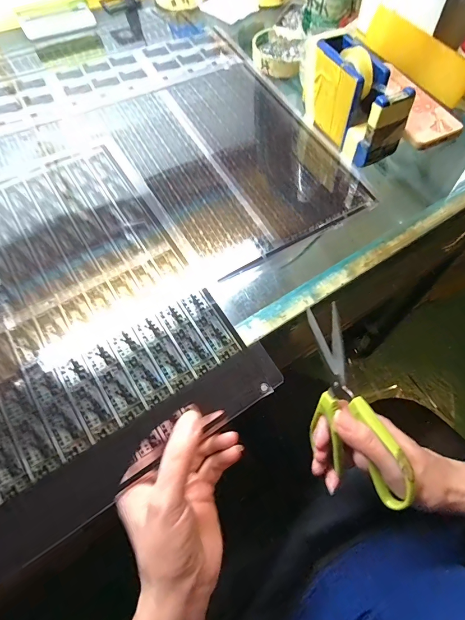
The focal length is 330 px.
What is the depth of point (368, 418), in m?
0.27
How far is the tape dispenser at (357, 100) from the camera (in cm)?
37.4
